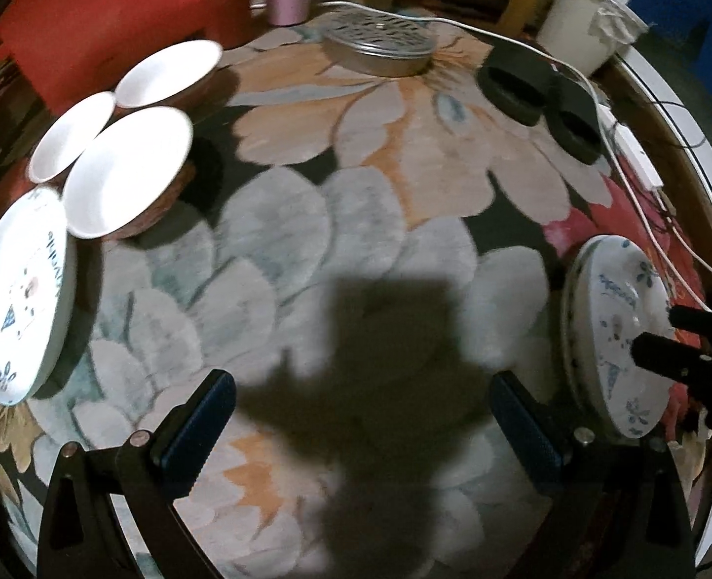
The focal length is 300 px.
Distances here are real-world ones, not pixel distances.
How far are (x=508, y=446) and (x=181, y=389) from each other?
228mm

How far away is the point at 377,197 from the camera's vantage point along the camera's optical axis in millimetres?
223

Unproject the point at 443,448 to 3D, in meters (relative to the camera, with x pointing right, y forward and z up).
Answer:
(0.057, 0.175, -0.105)

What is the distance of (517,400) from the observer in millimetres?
84

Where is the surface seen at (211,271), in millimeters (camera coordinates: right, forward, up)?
(-98, 189, 12)

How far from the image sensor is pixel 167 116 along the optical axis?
0.166m

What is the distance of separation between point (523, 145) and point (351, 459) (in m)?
0.345

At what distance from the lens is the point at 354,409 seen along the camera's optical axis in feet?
0.580

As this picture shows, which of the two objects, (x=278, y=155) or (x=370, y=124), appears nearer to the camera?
(x=278, y=155)

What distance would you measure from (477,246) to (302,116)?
7.47 inches

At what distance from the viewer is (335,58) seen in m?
0.268

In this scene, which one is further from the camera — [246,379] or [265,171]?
[265,171]

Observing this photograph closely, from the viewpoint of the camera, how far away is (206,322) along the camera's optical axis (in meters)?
0.179

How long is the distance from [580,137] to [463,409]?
36.4 cm

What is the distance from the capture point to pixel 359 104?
0.254 m

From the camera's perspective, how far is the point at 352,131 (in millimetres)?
241

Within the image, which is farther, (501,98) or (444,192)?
(501,98)
